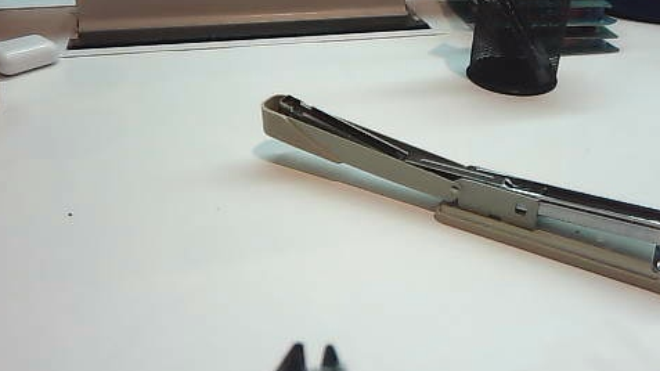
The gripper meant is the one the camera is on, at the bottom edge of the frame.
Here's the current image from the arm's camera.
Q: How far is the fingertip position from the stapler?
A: 11.4 inches
